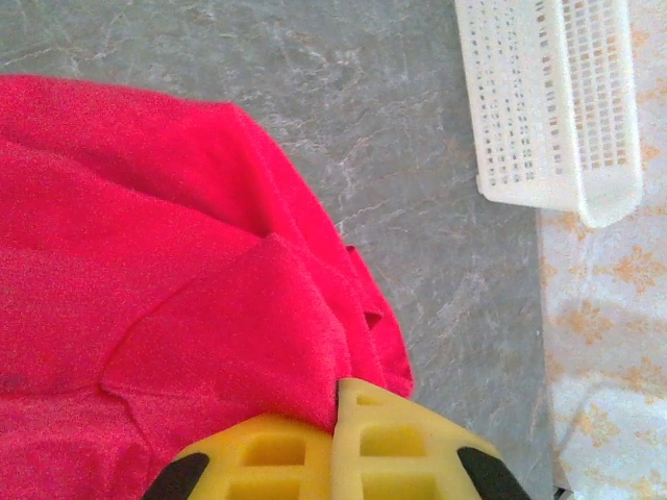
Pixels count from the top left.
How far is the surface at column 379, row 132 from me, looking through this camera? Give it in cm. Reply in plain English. 32.7 centimetres from the camera.
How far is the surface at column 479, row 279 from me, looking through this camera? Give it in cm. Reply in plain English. 42.6 centimetres from the camera.
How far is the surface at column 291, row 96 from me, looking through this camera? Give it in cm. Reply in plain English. 26.7 centimetres from the camera.
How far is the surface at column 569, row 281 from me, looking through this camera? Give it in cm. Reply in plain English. 57.0 centimetres from the camera.
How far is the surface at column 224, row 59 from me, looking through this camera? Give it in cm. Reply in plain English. 23.5 centimetres from the camera.
